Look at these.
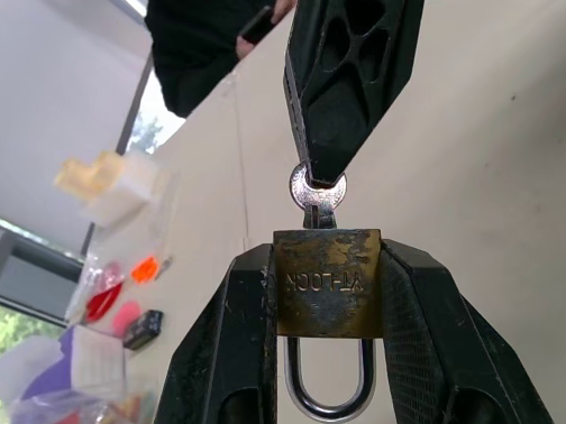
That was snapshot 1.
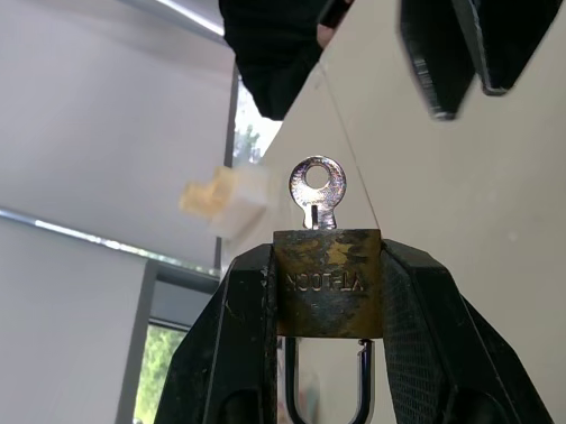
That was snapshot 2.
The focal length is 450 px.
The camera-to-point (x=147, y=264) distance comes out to 90.6 cm.
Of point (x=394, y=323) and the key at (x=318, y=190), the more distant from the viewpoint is the key at (x=318, y=190).
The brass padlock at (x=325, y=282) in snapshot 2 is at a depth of 9.4 cm.
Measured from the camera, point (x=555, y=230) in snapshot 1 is 19.9 cm away.
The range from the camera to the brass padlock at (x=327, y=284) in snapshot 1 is 9.4 cm.
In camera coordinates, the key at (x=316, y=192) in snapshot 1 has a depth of 10.7 cm.
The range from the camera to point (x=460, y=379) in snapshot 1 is 5.9 cm.
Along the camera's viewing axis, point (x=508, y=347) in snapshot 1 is 6.5 cm out.
